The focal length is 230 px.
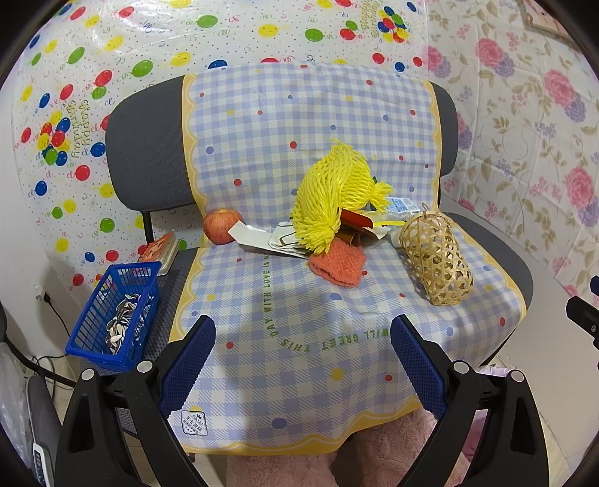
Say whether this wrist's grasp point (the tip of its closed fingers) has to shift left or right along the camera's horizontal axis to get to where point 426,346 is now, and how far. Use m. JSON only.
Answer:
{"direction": "right", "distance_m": 0.051}

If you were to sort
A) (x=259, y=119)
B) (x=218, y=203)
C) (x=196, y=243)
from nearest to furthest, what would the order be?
(x=259, y=119) → (x=218, y=203) → (x=196, y=243)

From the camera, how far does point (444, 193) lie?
0.73m

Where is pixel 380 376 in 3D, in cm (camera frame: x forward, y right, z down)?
(24.1, 9.6, 14.7)

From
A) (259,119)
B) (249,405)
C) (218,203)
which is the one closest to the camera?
(249,405)

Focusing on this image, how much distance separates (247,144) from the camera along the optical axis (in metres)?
0.39

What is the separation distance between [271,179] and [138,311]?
12.98 inches

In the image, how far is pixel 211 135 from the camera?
14.41 inches

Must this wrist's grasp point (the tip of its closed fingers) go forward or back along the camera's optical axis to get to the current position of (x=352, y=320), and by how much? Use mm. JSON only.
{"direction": "forward", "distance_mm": 121}

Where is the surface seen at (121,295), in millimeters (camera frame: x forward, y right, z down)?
(290, -296, 66)

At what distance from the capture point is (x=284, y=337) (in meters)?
0.26

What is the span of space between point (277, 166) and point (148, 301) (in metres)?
0.32

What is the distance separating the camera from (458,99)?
513mm

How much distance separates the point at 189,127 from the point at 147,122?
0.328 feet

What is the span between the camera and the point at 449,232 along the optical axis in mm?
292

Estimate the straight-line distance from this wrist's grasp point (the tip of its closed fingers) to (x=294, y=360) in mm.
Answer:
126

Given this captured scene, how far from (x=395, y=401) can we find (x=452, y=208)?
2.456 ft

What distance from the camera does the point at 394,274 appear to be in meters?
0.33

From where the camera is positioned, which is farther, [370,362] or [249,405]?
[370,362]

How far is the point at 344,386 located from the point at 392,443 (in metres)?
0.18

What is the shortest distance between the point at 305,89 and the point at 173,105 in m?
0.26

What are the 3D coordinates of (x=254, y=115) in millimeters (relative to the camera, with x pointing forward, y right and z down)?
(365, -86, -258)

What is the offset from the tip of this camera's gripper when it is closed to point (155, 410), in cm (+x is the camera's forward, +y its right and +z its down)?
(-8.6, -4.1, 0.9)

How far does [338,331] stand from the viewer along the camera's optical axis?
0.24 m

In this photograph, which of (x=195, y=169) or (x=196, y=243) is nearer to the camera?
(x=195, y=169)

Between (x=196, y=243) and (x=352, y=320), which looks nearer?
(x=352, y=320)

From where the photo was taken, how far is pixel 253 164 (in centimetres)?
40.5
